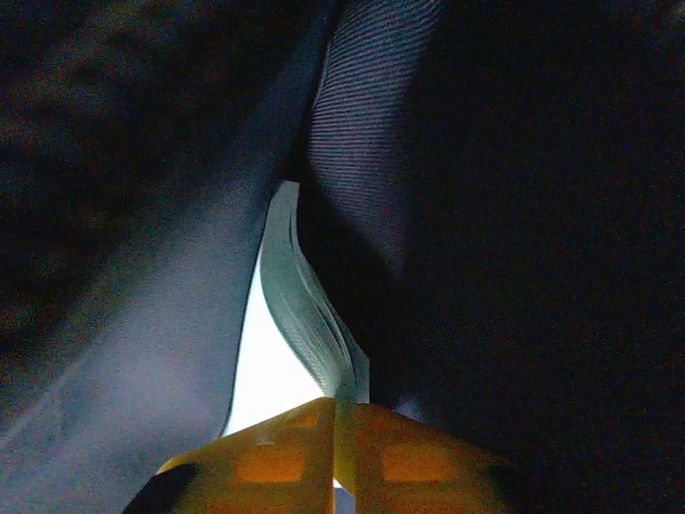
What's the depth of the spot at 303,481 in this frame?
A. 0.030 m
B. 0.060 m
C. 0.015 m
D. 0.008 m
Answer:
B. 0.060 m
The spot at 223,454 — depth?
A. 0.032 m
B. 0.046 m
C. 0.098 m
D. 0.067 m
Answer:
D. 0.067 m
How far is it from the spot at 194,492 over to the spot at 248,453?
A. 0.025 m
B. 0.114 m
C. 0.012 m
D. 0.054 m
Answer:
C. 0.012 m
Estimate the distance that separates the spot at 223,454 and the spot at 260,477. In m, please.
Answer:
0.008 m
